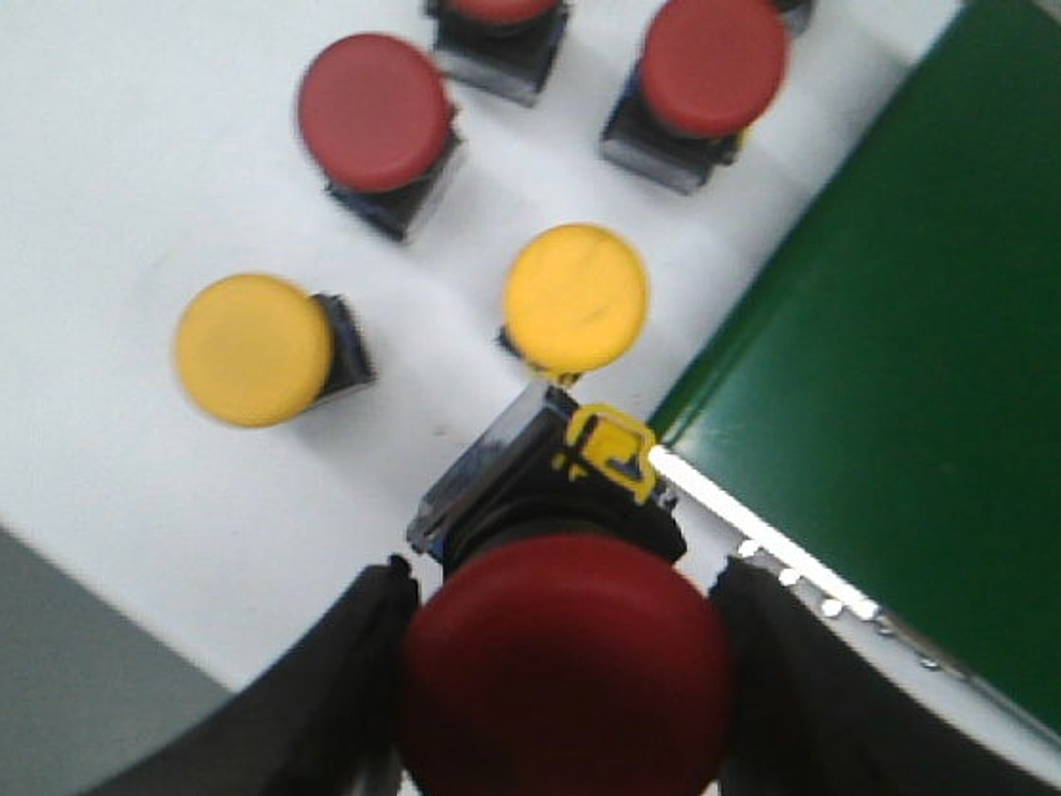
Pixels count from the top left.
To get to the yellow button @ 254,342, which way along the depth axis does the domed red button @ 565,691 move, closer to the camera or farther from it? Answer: farther
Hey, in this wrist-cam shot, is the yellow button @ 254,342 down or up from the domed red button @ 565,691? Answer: up
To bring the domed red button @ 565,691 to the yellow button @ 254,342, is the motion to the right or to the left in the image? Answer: left
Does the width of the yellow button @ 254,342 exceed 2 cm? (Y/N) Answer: Y
